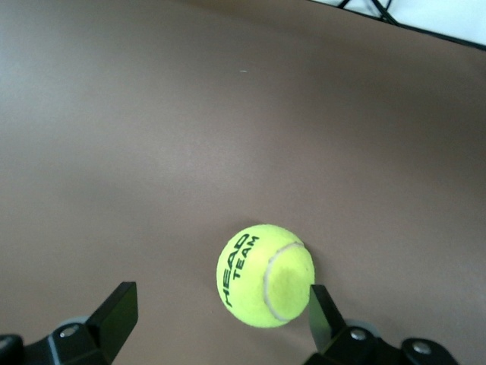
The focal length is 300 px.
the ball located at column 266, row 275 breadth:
6.7 centimeters
